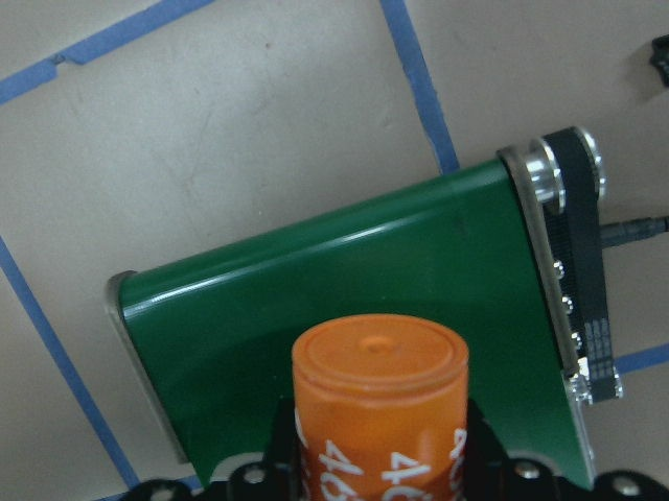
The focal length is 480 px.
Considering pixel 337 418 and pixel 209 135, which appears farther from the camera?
pixel 209 135

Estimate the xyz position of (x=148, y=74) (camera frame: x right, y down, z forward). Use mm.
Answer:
(-87, -83, 225)

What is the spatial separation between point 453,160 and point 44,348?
0.795 feet

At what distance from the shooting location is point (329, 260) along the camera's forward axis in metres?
0.164

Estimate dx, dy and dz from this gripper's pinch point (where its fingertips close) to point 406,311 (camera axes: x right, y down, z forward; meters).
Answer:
(0.011, -0.037, 0.007)

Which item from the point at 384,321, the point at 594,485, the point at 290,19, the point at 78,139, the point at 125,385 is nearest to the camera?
the point at 594,485

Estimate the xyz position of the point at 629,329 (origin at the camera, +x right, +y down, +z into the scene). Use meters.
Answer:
(0.142, 0.037, 0.234)

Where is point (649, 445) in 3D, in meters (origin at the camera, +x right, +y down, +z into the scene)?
(0.162, 0.100, 0.250)

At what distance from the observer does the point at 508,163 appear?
154 millimetres

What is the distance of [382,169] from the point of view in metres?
0.225

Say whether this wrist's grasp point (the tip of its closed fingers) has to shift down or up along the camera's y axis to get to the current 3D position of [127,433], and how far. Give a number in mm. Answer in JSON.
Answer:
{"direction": "down", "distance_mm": 48}

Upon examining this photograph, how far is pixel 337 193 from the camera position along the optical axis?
230 mm

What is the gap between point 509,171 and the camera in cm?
15.3

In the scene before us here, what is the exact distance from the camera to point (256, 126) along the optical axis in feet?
0.741

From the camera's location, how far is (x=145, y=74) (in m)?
0.225

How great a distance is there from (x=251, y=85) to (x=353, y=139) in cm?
5.3

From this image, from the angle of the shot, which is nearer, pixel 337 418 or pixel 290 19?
pixel 337 418

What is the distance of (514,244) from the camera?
15.7cm

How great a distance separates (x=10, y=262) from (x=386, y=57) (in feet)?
0.725

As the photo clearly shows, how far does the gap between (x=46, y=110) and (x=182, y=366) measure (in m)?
0.150

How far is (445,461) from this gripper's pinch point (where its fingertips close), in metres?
0.040

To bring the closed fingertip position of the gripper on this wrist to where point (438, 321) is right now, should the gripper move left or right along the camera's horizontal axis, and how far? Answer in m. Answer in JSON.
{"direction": "right", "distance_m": 0.022}

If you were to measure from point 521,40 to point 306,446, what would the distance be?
18.2cm

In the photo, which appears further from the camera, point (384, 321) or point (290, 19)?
point (290, 19)

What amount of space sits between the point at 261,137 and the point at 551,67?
0.131 metres

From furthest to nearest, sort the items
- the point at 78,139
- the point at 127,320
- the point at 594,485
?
1. the point at 78,139
2. the point at 127,320
3. the point at 594,485

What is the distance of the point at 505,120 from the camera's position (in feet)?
0.703
